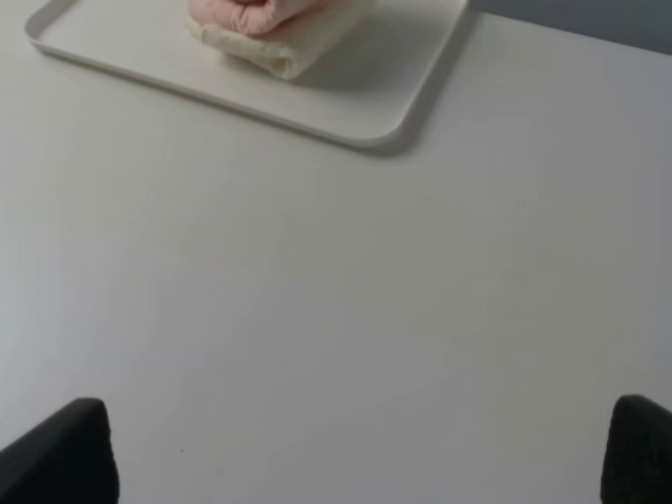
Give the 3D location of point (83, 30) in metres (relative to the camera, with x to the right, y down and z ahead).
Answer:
(-0.231, -0.202, 0.585)

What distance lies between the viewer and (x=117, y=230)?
1.494 ft

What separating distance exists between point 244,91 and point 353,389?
0.285 m

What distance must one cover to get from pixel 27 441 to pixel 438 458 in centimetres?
30.2

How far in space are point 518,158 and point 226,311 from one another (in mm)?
258

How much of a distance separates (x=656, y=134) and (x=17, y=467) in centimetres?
54.3

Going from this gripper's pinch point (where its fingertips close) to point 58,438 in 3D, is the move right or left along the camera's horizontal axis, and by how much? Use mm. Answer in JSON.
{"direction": "left", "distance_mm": 48}

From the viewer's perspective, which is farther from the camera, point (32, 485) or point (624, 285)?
point (624, 285)

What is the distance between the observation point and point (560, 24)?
69.3 centimetres

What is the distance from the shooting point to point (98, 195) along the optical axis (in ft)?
1.548

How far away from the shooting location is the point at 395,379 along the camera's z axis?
1.303 feet

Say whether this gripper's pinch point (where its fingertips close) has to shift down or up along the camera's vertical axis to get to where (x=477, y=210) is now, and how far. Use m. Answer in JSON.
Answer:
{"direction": "up", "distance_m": 0.062}

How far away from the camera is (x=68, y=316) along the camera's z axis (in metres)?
0.417

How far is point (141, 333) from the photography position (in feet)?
1.349

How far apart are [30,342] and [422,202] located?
28.3cm

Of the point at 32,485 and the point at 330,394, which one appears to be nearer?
the point at 32,485

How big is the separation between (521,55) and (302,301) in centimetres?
32.1

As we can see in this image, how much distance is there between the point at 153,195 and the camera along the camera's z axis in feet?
1.553

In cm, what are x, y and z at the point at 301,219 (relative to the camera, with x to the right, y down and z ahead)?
(-2.7, -2.5, 46.6)

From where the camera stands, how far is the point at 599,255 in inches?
17.93

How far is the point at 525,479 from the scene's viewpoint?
14.26 inches

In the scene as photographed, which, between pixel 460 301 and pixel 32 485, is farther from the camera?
pixel 460 301

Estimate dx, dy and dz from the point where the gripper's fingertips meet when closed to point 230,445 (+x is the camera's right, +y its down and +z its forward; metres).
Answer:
(-0.064, 0.080, 0.250)

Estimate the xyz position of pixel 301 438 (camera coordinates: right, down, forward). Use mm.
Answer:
(-21, 107, 372)

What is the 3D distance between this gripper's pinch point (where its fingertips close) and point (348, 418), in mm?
269
